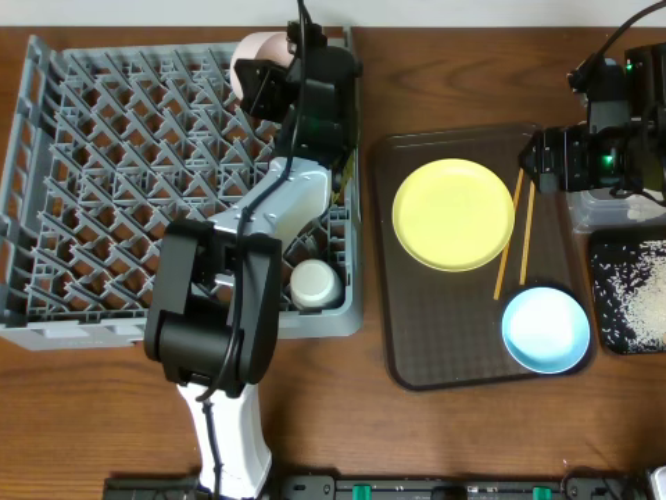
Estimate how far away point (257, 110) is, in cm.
77.5
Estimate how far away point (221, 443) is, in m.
0.602
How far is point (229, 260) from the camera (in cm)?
53.9
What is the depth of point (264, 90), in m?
0.764
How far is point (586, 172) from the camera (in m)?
0.649
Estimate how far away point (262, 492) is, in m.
0.698
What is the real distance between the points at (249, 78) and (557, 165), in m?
0.425
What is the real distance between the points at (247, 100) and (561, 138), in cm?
38.5
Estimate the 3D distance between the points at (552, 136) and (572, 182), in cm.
5.2
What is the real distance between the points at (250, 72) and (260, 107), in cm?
9.5
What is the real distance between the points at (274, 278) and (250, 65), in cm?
41.0
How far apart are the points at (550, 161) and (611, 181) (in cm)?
6.4
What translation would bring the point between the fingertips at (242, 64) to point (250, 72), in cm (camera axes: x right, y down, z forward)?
1.2, 1.2, -0.2
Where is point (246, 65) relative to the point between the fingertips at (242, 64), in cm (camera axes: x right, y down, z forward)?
0.9, 0.6, -1.5
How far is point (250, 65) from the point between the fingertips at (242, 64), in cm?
2.8
